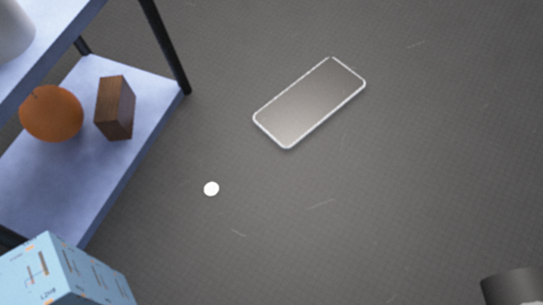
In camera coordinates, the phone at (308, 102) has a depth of 23.4 inches.
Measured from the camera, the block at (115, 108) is 21.8 inches away.
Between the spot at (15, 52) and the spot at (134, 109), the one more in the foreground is the spot at (15, 52).
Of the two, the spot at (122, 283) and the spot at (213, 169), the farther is the spot at (213, 169).
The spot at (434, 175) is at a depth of 20.8 inches.
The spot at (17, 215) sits 21.5 inches from the camera.
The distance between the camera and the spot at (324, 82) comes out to 24.0 inches.
